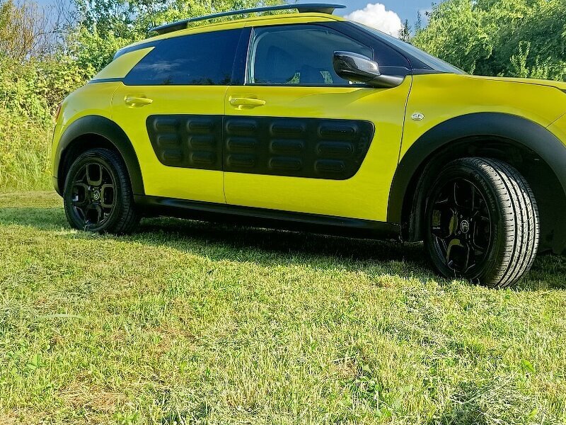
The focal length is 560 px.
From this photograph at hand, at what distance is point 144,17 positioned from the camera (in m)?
19.6

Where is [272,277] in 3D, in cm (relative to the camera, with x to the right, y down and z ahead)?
(-6, 39, 342)

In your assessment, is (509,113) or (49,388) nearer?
(49,388)

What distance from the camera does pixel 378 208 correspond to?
3650mm

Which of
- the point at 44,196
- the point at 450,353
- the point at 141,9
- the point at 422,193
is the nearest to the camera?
the point at 450,353

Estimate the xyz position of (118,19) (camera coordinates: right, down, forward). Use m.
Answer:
(-5.68, -6.69, 19.95)

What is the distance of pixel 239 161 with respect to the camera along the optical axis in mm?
4244

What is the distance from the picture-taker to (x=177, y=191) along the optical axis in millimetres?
4678

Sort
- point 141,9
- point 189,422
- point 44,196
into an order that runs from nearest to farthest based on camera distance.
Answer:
point 189,422
point 44,196
point 141,9

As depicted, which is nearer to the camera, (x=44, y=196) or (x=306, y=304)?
(x=306, y=304)

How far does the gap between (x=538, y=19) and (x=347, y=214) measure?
17179mm

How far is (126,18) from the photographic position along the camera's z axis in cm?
1994

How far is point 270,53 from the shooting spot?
430 cm

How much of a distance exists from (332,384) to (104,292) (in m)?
1.63

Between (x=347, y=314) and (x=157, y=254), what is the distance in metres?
1.86

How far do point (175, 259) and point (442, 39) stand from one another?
22.1 m

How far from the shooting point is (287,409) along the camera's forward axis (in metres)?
1.76

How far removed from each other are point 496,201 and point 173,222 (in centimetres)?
384

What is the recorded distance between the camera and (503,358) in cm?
215

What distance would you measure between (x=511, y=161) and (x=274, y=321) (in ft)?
6.29

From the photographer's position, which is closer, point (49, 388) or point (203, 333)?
point (49, 388)

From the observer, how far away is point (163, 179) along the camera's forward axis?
4718 millimetres

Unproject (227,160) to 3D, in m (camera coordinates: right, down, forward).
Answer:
(-0.42, -0.40, 4.31)
